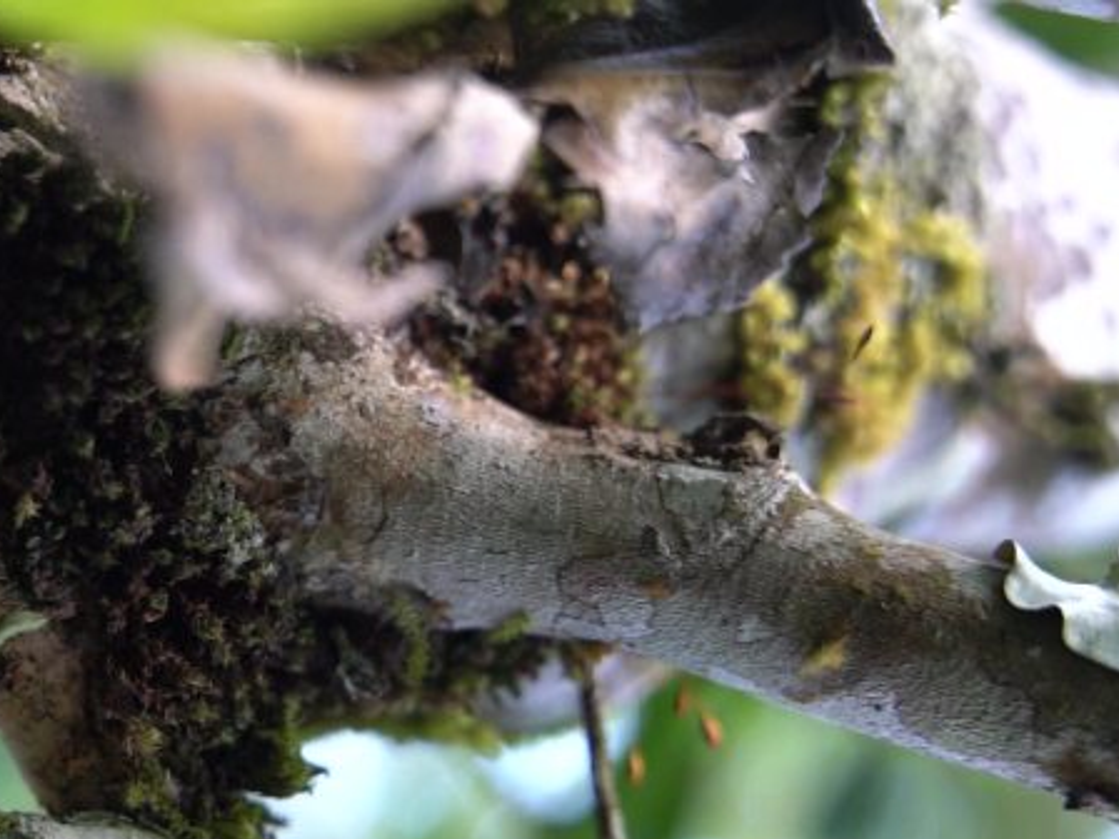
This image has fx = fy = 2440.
> width check, the dry curled leaf near (x=298, y=186) vs 1 centimeter: is it wider
Return a boolean.
True
